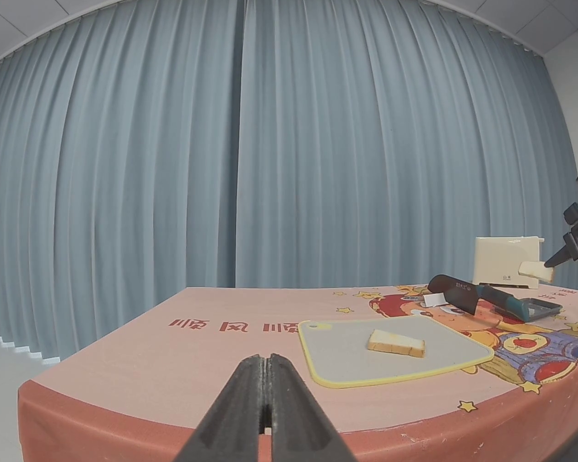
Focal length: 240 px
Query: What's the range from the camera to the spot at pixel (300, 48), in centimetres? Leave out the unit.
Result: 126.4
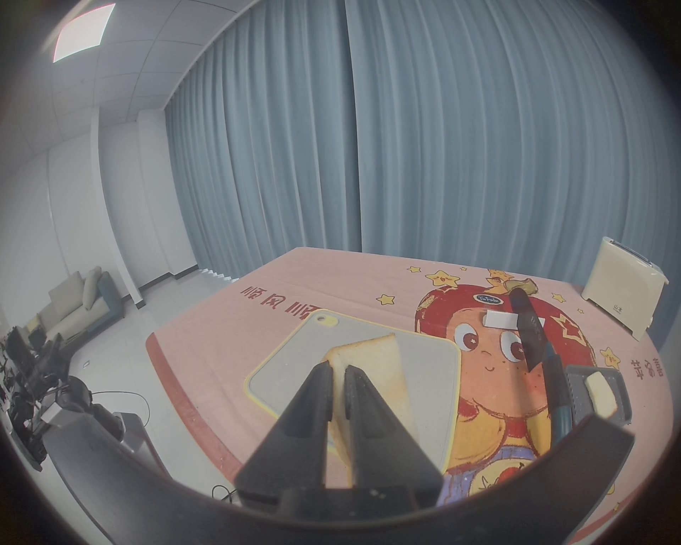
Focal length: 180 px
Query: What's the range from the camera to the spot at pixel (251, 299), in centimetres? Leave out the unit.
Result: 40.3
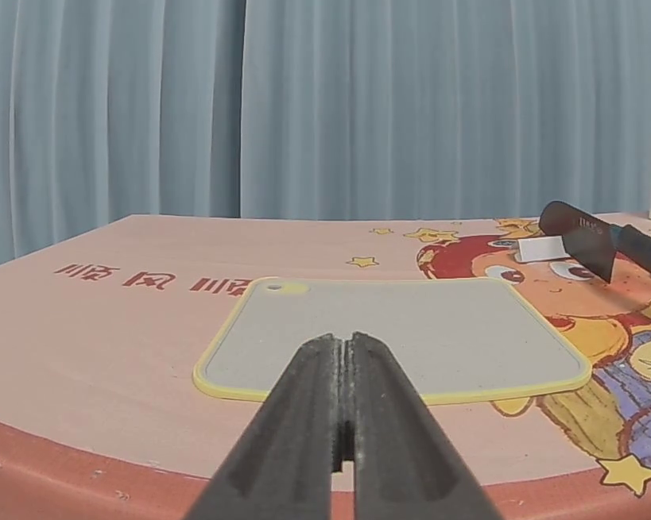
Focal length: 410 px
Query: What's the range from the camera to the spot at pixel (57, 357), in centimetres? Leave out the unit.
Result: 26.9
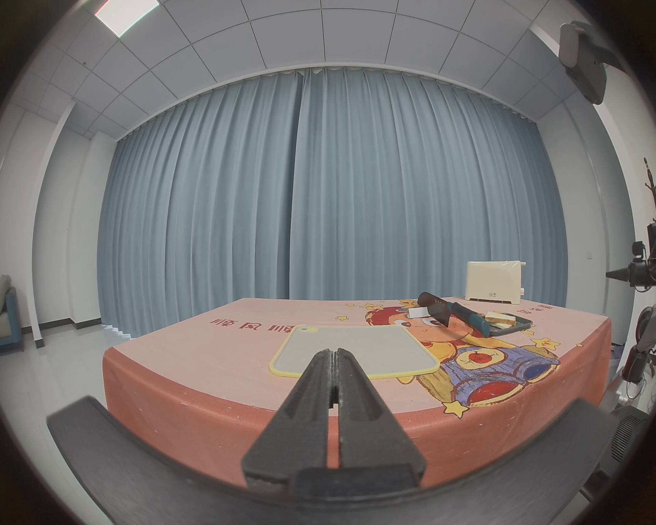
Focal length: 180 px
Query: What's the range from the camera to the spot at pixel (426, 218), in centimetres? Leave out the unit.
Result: 116.9
